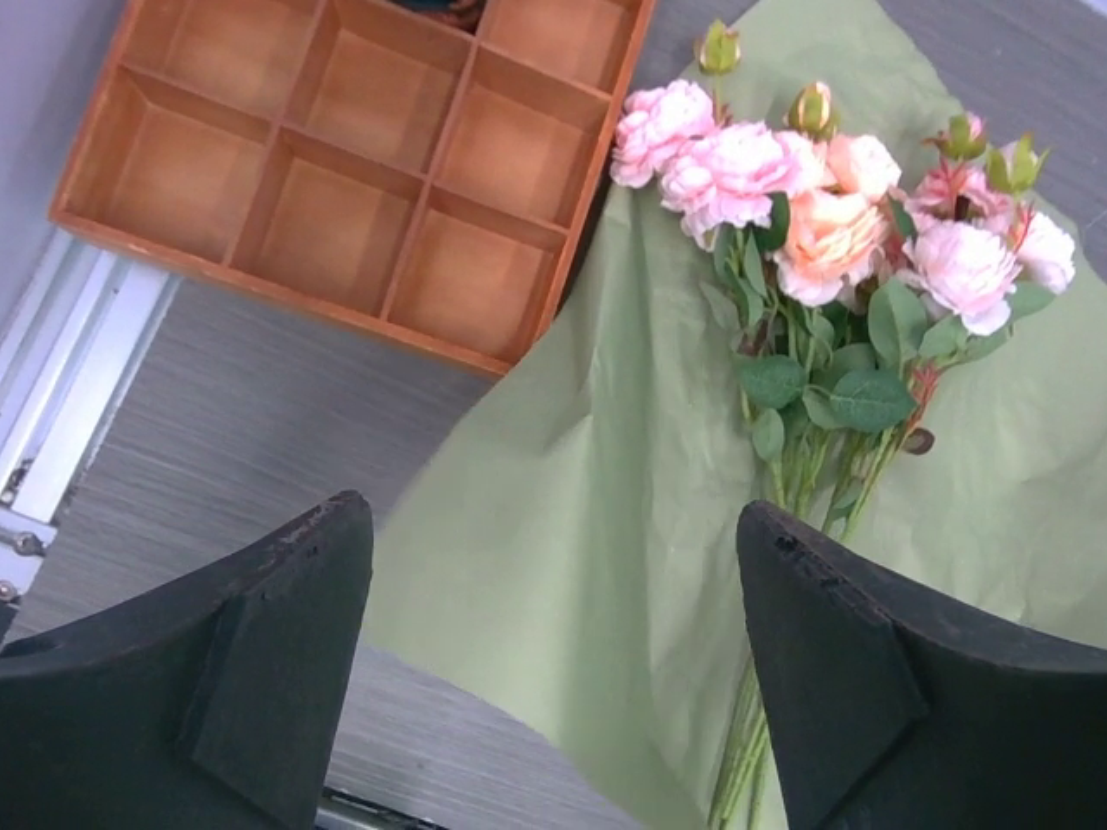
For a robot that picked up the wooden tray near (336, 154), which way would it carry it to reach the peach bloom near (841, 225), left or right in the frame?
[A] right [B] left
[A]
Would the robot find the peach bloom near (841, 225) narrow enough for its fingers, which open to 80 millimeters?
[A] Yes [B] No
[A]
Express, in the camera's frame, the shift needed to bring the peach bloom near (841, 225) to the location of the flower near (668, 116): left/right, up/down, forward/back.
[A] 96 millimeters to the left, 63 millimeters down, 6 millimeters forward [B] 96 millimeters to the right, 63 millimeters up, 6 millimeters forward [C] 96 millimeters to the right, 63 millimeters down, 6 millimeters forward [D] 96 millimeters to the left, 63 millimeters up, 6 millimeters forward
[D]
Is the measured width of the flower near (668, 116) above 38 millimeters?
[A] No [B] Yes
[B]
